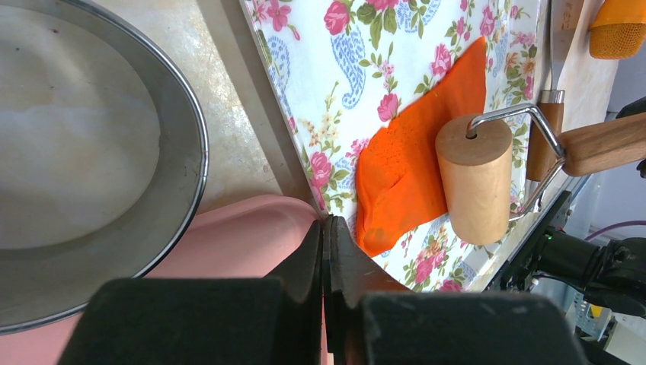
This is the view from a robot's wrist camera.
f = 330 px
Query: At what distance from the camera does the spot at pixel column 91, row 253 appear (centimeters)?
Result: Around 10.3 cm.
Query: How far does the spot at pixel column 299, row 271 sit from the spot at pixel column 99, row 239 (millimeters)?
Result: approx 68 mm
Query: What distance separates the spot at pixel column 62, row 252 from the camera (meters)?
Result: The depth is 0.100 m.
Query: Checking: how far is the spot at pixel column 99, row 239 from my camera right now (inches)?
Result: 4.1 in from the camera.
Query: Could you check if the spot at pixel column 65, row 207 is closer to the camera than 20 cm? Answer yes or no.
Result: Yes
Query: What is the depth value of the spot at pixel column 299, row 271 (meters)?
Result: Roughly 0.088 m from the viewpoint.
